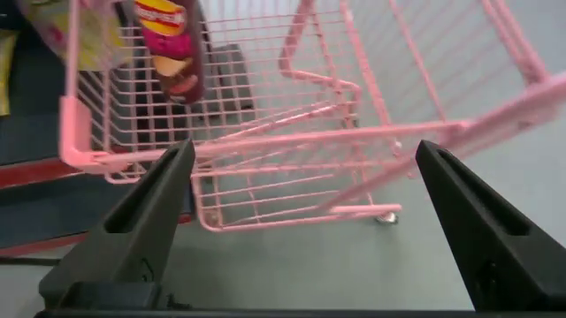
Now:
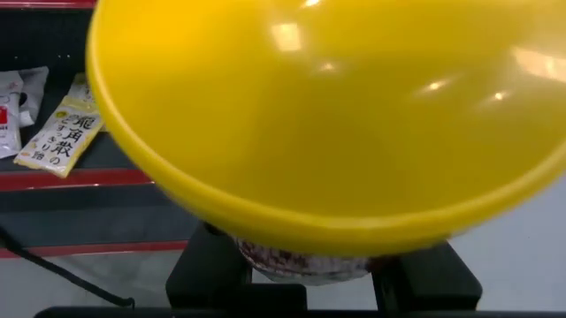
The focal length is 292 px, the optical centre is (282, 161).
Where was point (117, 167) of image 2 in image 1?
[25, 162]
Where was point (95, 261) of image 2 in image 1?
[57, 255]
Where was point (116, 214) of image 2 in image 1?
[66, 203]
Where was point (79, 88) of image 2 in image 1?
out of view
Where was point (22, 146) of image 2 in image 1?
out of view
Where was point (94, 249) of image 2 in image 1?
[50, 245]
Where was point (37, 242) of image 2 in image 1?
out of view
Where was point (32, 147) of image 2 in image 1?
out of view
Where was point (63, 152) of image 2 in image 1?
out of view
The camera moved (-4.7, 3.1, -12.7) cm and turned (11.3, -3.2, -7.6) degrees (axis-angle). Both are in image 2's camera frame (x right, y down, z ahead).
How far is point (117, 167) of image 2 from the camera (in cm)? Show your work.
Match in image 1: (25, 162)
Lens distortion: small
With the camera's turn undone = (25, 162) rotated by (-11.3, 3.2, 7.6) degrees = (49, 187)
Parallax in x = 49 - 117 = -68 px
Pixels from centre = 49 - 282 = -233 px
Depth = (focal length · move right - pixels from centre · move ahead) / parallax = (292 · (-4.7) - (-233) · (-12.7)) / (-68) = (-1372.4 - 2959.1) / (-68) = -4331.5 / (-68) = 63.7 cm
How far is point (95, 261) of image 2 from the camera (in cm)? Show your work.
Match in image 1: (57, 255)
Lens distortion: small
With the camera's turn undone = (57, 255) rotated by (-11.3, 3.2, 7.6) degrees = (52, 286)
Parallax in x = 52 - 95 = -43 px
Pixels from centre = 52 - 282 = -230 px
Depth = (focal length · move right - pixels from centre · move ahead) / parallax = (292 · (-4.7) - (-230) · (-12.7)) / (-43) = (-1372.4 - 2921) / (-43) = -4293.4 / (-43) = 99.8 cm
